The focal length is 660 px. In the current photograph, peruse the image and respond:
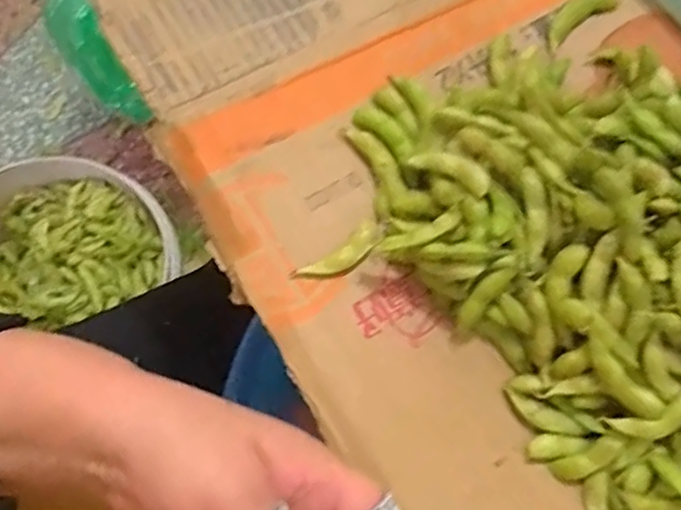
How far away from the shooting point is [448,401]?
31.7 cm

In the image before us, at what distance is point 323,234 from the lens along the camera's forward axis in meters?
0.338

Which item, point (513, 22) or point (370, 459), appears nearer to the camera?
point (370, 459)

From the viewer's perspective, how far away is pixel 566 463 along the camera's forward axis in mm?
303

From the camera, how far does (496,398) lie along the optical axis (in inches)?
12.46

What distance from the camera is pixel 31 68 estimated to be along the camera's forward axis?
1.229m

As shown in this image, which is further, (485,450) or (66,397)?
(485,450)

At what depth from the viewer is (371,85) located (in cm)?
36.6

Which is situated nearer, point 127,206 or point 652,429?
point 652,429

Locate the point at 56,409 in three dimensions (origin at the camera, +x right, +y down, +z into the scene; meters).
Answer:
(-0.109, 0.059, 0.251)

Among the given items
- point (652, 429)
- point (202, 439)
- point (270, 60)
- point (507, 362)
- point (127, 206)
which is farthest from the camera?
point (127, 206)

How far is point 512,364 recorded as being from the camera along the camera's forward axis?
32.0cm

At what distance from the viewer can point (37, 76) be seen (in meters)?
1.226

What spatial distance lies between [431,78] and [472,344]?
151mm

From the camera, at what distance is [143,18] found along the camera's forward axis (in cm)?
36.9

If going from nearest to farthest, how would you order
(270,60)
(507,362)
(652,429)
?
1. (652,429)
2. (507,362)
3. (270,60)

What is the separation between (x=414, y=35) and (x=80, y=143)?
3.155ft

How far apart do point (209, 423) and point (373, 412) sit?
89 millimetres

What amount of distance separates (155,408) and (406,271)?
0.465ft

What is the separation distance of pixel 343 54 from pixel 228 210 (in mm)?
113

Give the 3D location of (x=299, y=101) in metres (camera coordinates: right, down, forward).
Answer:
(-0.022, -0.083, 0.356)

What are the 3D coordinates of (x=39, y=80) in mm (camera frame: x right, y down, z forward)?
(-560, -324, 1220)

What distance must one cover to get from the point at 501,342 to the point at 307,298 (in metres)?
0.098
